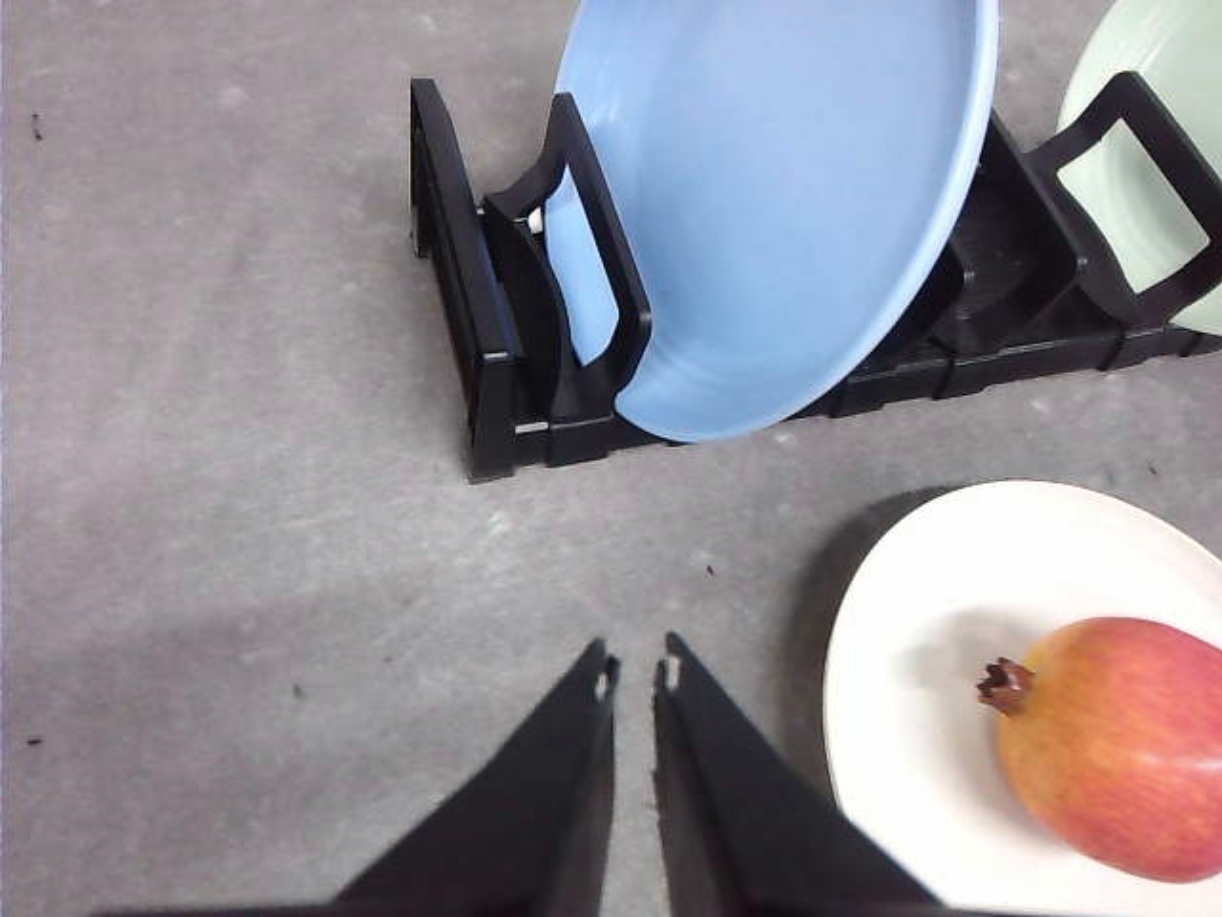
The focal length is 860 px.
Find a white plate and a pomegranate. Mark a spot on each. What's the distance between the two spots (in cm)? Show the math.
White plate: pixel (995, 564), depth ≈ 34.0 cm
Pomegranate: pixel (1110, 725), depth ≈ 25.7 cm
Difference in the image plane ≈ 3.7 cm
Depth difference = 34.0 - 25.7 = 8.3 cm
Distance = √(difference in the image plane² + depth difference²) = √(3.7² + 8.3²) = 9.1 cm
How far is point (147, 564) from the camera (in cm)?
28.6
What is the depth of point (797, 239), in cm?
28.0
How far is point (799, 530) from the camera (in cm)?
34.4
